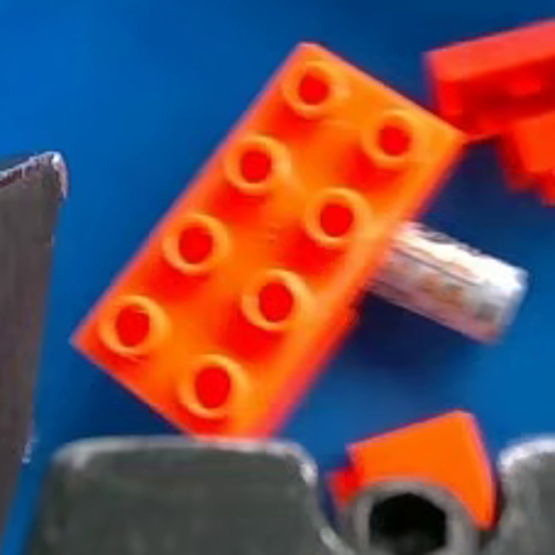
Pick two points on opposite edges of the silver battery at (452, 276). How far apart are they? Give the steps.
Actual size ≈ 1.3 cm
Edges: (433, 320), (467, 244)
Size in pixels = √((467 − 433)² + (320 − 244)²) = 83 px
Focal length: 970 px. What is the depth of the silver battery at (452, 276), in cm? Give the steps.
Distance from the camera = focal length × actual size / size in pixels = 970 × 1.3 / 83 = 15.2 cm
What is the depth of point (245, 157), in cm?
14.0
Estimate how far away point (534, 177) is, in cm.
15.5
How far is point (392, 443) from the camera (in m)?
0.133
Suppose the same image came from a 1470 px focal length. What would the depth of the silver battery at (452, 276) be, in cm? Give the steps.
Distance from the camera = focal length × actual size / size in pixels = 1470 × 1.3 / 83 = 23.0 cm
